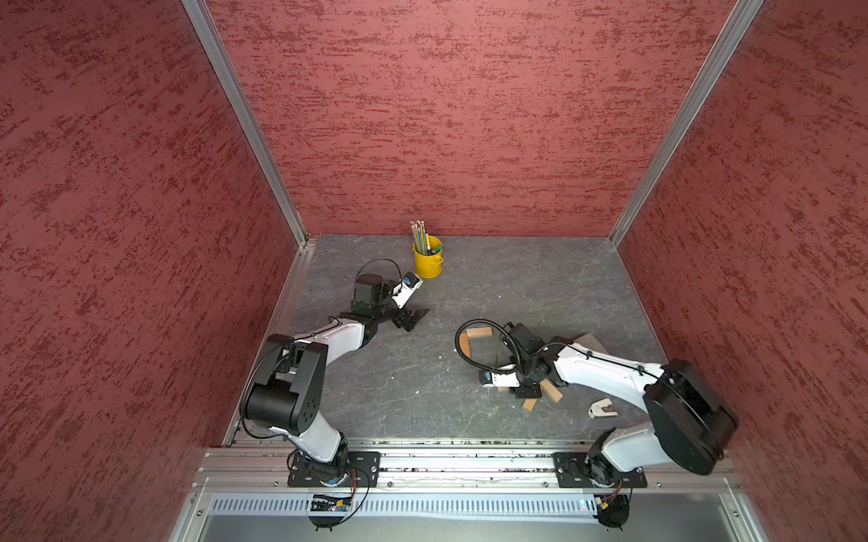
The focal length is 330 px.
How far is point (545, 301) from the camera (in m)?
1.07
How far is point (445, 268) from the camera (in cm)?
115.0
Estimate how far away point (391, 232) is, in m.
1.26
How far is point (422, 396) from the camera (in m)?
0.87
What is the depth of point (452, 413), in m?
0.84
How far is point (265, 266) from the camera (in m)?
1.03
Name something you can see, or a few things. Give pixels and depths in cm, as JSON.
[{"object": "yellow metal pencil bucket", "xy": [428, 267], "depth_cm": 107.7}, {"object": "bundle of coloured pencils", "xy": [422, 238], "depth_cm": 104.4}, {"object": "small white plastic clip", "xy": [603, 408], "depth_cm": 83.2}]
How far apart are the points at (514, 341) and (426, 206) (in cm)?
61.3
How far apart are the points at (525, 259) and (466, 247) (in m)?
0.22
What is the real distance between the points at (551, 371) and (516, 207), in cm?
66.5
